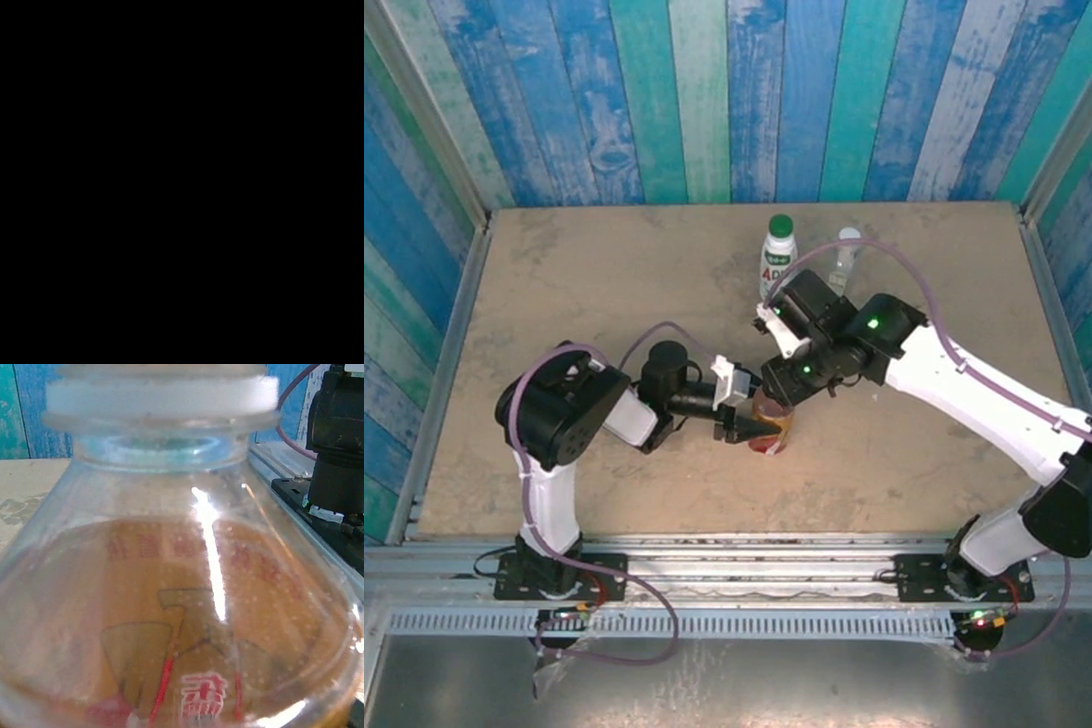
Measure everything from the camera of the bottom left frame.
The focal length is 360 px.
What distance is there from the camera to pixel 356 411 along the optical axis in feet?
1.044

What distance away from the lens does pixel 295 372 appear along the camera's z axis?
0.619 m

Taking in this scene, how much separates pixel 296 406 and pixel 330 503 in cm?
34.5

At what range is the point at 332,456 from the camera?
0.359 m

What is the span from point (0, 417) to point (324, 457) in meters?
0.497

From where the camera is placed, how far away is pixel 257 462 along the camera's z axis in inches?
22.67

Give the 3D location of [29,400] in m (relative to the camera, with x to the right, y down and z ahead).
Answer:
(-0.246, -0.234, 0.562)

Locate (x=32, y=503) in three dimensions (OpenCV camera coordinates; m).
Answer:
(-0.175, -0.050, 0.413)

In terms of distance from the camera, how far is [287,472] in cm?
53.8

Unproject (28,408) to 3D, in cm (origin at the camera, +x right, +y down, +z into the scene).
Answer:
(-25.0, -22.3, 56.9)

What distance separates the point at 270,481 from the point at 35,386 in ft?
1.284

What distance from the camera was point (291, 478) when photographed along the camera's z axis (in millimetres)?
494

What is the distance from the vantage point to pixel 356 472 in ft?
1.160

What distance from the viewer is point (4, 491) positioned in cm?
43.9

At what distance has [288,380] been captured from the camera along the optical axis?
624 millimetres

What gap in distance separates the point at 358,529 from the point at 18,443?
0.529m

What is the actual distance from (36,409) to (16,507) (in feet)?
0.834
